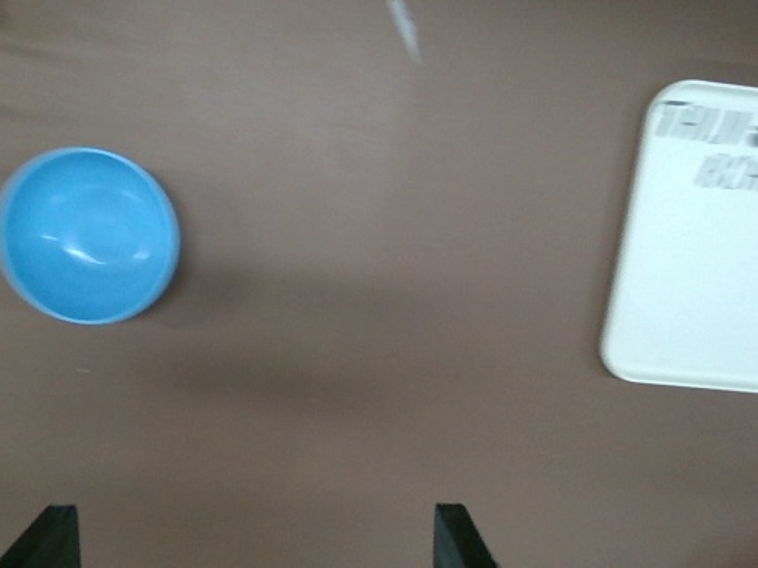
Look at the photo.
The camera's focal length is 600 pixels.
Given the wrist camera frame, should the end effector be moved up or down to point directly at the blue bowl @ 86,239?
a. up b. down
a
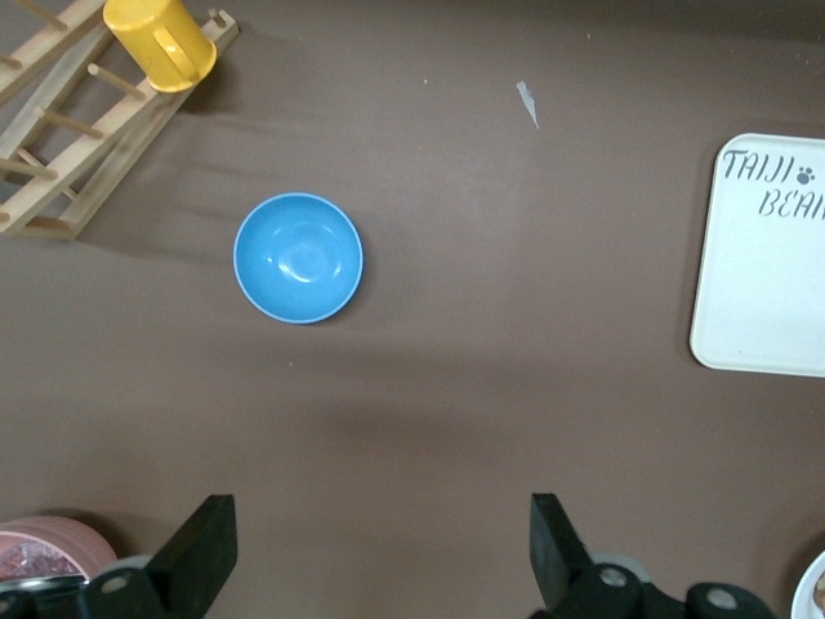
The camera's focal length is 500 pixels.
Given the wrist camera frame, should the end effector be moved up or down to point directly at the blue bowl @ 299,254?
a. down b. up
b
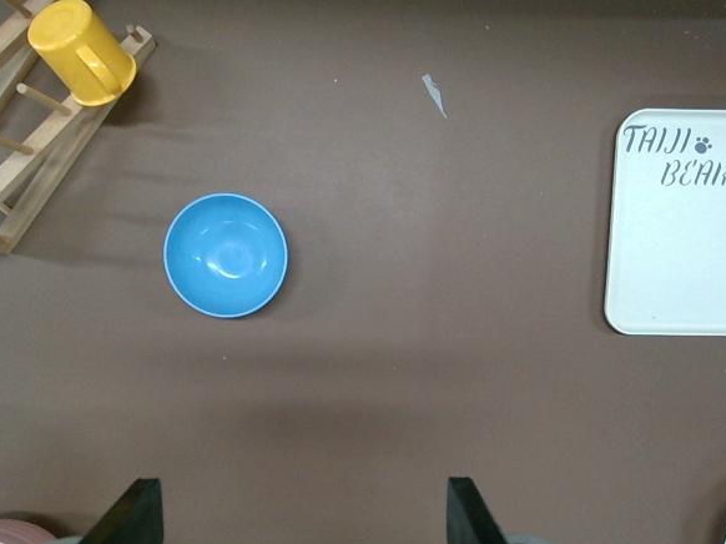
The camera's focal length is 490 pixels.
Given the wrist camera frame, should the end effector be moved up or down to point directly at the blue bowl @ 226,252?
a. down b. up
b
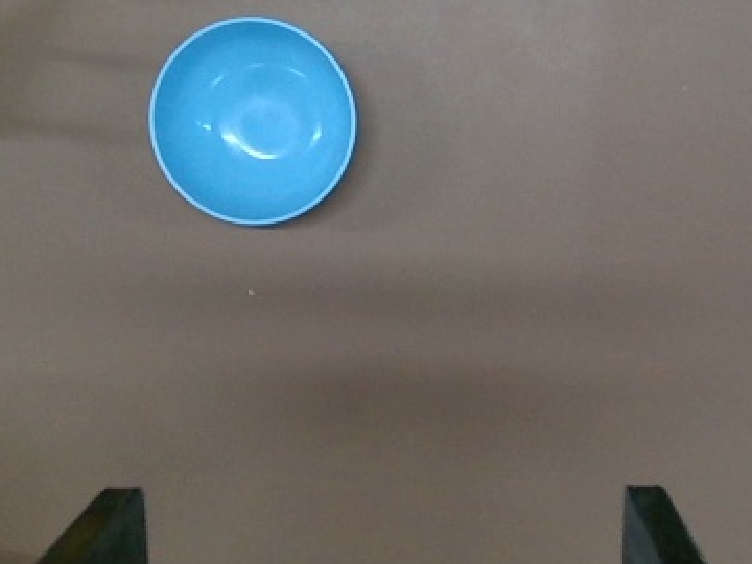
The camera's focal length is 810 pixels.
Given the wrist camera frame, should the end effector be moved up or down to point directly at the blue bowl @ 253,115?
a. down b. up
b
